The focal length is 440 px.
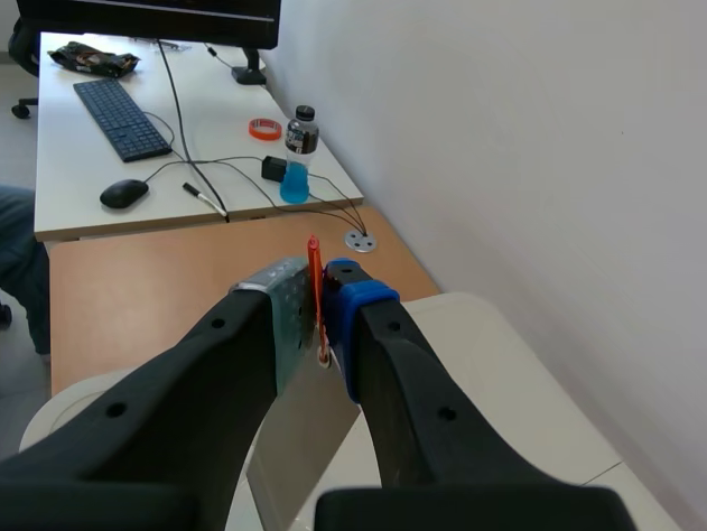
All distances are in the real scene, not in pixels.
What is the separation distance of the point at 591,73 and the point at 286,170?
2.125 feet

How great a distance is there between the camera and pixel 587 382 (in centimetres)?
65.1

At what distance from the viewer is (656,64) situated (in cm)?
50.4

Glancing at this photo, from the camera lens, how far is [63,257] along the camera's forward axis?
798mm

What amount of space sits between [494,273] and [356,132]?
54.2cm

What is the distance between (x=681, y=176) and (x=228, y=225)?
2.583ft

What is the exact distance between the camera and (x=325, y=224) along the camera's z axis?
100.7cm

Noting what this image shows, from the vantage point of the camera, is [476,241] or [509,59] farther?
[476,241]

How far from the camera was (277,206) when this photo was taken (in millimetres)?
1003

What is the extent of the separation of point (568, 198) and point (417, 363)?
63.9 centimetres

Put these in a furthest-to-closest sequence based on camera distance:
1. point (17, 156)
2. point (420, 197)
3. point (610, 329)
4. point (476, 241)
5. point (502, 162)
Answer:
point (17, 156)
point (420, 197)
point (476, 241)
point (502, 162)
point (610, 329)

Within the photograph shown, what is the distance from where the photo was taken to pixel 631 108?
532 mm

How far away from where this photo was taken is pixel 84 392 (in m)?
0.41

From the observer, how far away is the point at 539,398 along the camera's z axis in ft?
1.67

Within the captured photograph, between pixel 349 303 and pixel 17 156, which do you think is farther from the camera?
pixel 17 156

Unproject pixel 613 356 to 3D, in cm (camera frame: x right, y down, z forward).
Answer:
(36.8, 12.9, 60.7)

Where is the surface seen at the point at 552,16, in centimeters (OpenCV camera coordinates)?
(28.2, -35.3, 60.5)

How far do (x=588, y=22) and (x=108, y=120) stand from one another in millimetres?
1062

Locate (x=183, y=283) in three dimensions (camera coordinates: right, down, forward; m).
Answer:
(-0.311, 0.034, 0.807)

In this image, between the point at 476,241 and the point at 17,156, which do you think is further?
the point at 17,156

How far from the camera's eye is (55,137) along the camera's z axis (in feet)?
3.37

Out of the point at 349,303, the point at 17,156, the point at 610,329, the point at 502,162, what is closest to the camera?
the point at 349,303

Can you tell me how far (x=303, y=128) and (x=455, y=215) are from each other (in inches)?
14.07
